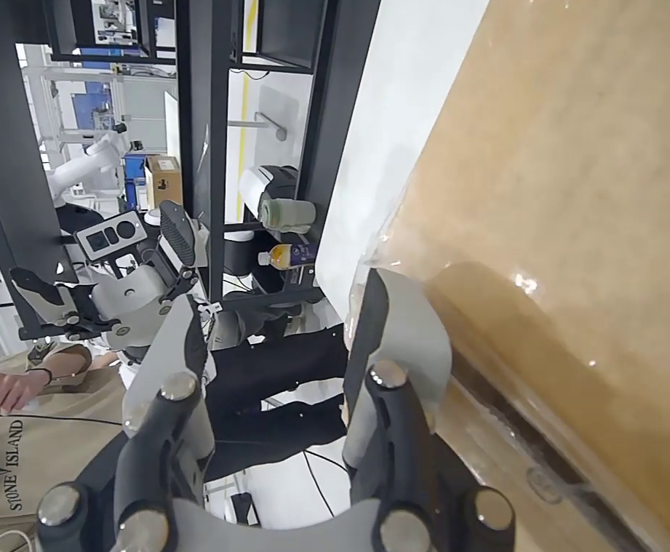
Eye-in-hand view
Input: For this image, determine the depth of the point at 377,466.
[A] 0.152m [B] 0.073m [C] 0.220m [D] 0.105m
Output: [B]
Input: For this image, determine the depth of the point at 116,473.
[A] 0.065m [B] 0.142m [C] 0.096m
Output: [A]
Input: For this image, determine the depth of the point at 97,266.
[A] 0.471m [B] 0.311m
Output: [B]
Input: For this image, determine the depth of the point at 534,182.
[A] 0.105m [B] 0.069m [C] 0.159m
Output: [A]
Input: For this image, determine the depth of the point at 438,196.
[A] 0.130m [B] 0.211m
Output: [A]
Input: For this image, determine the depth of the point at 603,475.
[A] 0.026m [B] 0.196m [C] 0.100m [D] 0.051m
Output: [C]
